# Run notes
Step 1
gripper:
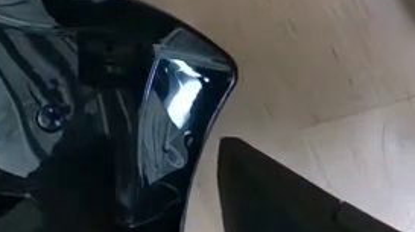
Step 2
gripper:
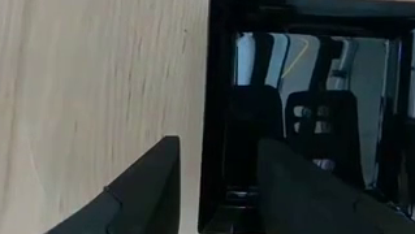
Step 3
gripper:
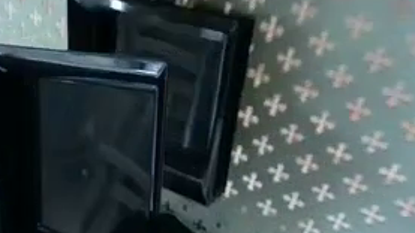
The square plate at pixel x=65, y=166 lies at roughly 13 centimeters from the camera.
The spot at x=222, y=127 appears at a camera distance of 16 centimeters.
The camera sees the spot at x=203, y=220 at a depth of 21 centimeters.
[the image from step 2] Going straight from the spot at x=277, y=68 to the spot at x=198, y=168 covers 4 centimeters.
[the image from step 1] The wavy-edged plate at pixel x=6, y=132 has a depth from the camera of 12 centimeters.
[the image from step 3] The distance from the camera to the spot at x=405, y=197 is 16 centimeters.
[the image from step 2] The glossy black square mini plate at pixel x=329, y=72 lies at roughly 12 centimeters from the camera.
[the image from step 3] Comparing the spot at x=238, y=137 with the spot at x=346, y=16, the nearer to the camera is the spot at x=346, y=16.
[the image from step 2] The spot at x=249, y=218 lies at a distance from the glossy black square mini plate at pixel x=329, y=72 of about 5 centimeters.
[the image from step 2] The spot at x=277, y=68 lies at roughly 12 centimeters from the camera.
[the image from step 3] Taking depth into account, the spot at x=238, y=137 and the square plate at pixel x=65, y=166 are 7 centimeters apart.
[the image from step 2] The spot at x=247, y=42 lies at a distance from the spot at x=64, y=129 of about 6 centimeters.
